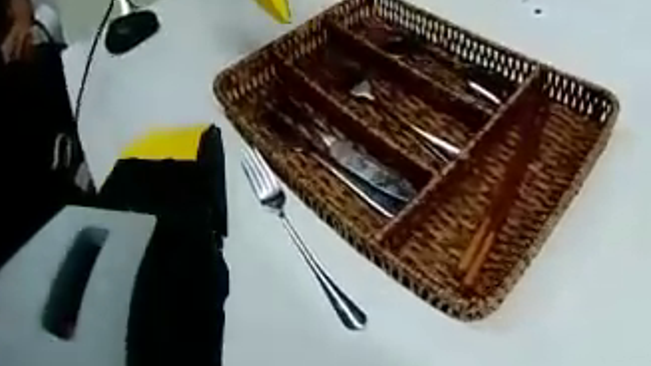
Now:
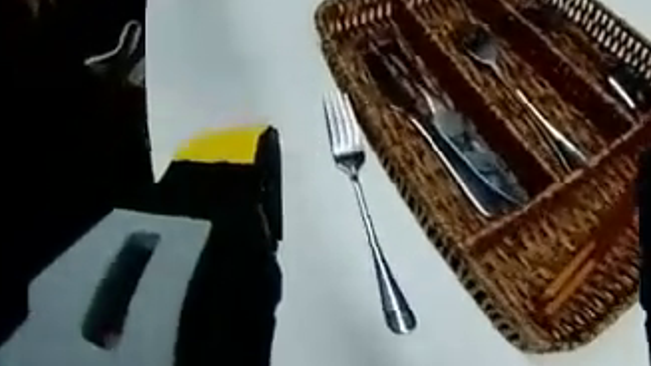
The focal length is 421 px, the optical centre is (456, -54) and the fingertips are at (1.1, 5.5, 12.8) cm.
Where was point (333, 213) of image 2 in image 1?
[275, 250]
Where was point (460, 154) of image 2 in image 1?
[359, 174]
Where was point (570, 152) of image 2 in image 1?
[447, 150]
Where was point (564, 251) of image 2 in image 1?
[466, 231]
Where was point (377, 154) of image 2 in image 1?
[292, 190]
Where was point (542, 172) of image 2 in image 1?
[423, 171]
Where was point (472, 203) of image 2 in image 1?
[378, 210]
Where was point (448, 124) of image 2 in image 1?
[343, 152]
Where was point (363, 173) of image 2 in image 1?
[287, 209]
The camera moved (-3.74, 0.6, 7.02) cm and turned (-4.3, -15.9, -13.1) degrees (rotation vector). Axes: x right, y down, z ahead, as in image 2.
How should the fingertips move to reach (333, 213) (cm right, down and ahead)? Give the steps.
Match in image 1: (275, 250)
Lens distortion: too large to triangulate
Depth ≈ 24.9 cm
Right of the camera ≈ -8.9 cm
Down from the camera ≈ 19.3 cm
From the fingertips = (right, down, depth) - fingertips = (-8.9, 19.3, 24.9) - (1.1, 5.5, 12.8) = (-10.0, 13.8, 12.1) cm
Would closing now pinch that exact spot? no
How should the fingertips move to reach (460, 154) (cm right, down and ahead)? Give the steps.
Match in image 1: (359, 174)
Lens distortion: too large to triangulate
Depth ≈ 30.2 cm
Right of the camera ≈ 0.3 cm
Down from the camera ≈ 16.4 cm
From the fingertips = (right, down, depth) - fingertips = (0.3, 16.4, 30.2) - (1.1, 5.5, 12.8) = (-0.8, 10.9, 17.4) cm
Would closing now pinch that exact spot? no
